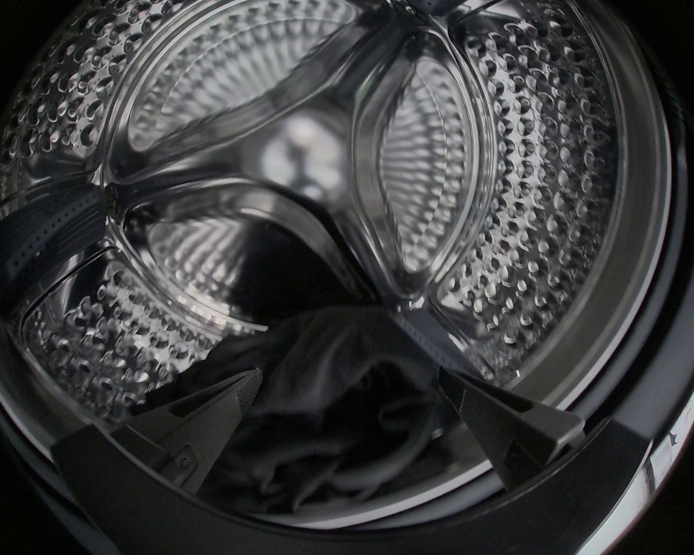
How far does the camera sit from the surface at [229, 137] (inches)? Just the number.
4.8
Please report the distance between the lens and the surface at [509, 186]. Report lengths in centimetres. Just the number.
17.6
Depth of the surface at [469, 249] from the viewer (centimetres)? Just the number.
23.5
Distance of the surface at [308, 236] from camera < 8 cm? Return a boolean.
false
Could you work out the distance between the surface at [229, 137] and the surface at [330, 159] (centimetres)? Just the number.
9.3
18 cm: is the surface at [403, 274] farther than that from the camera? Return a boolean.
true
